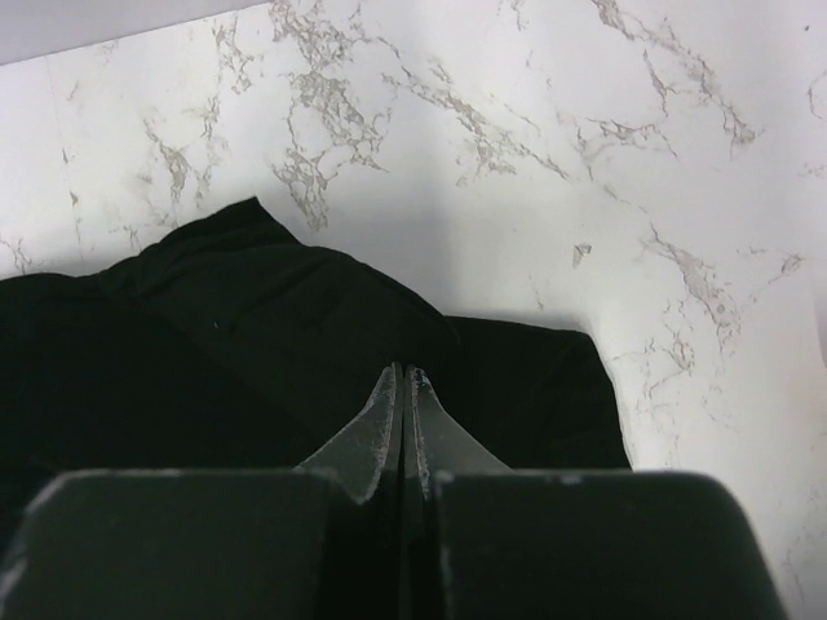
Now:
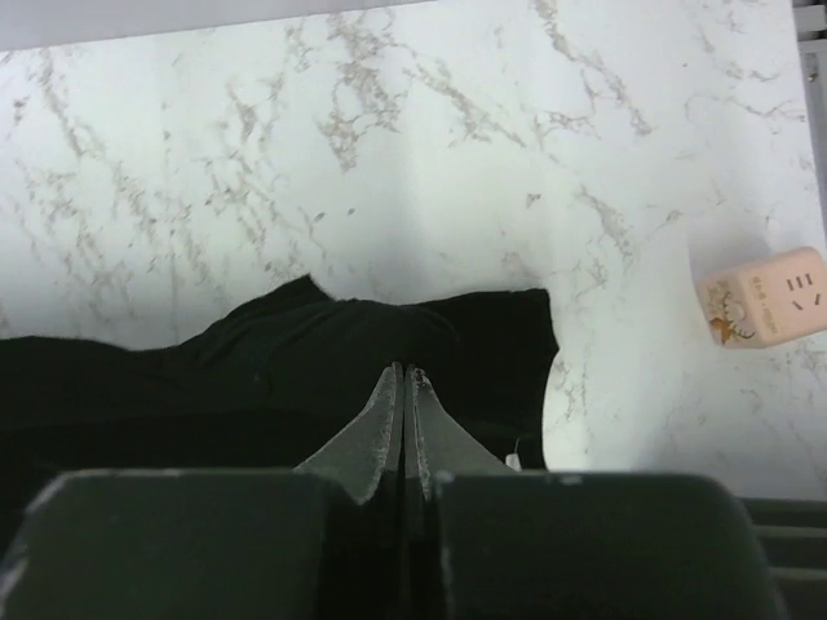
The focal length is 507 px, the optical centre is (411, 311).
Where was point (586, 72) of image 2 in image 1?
[651, 55]
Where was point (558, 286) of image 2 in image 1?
[625, 375]
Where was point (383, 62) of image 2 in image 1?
[353, 68]
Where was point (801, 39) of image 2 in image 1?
out of view
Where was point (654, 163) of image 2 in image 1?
[760, 186]
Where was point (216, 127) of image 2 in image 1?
[137, 182]
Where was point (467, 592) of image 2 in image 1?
on the gripper
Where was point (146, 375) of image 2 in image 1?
hidden
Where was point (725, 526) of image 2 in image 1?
on the gripper
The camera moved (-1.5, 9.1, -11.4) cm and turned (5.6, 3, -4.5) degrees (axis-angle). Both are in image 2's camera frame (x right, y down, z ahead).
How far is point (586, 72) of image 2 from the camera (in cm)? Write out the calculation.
Match in image 1: (651, 55)
Lens distortion: small
Corrected for the turn = (651, 55) rotated by (-5.6, -3, 4.5) degrees = (626, 136)
Disparity in y = 136 − 72 = 64 px
Pixels from centre = 136 − 311 = -175 px
Depth = (focal length × move down − pixels from centre × move ahead) / disparity = (507 × 9.1 − (-175) × (-11.4)) / 64 = (4613.7 − 1995) / 64 = 2618.7 / 64 = 40.9 cm
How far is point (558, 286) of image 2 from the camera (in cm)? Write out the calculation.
Match in image 1: (625, 375)
Lens distortion: small
Corrected for the turn = (625, 375) rotated by (-5.6, -3, 4.5) degrees = (590, 440)
Disparity in y = 440 − 286 = 154 px
Pixels from centre = 440 − 311 = 129 px
Depth = (focal length × move down − pixels from centre × move ahead) / disparity = (507 × 9.1 − 129 × (-11.4)) / 154 = (4613.7 − (-1470.6)) / 154 = 6084.3 / 154 = 39.5 cm
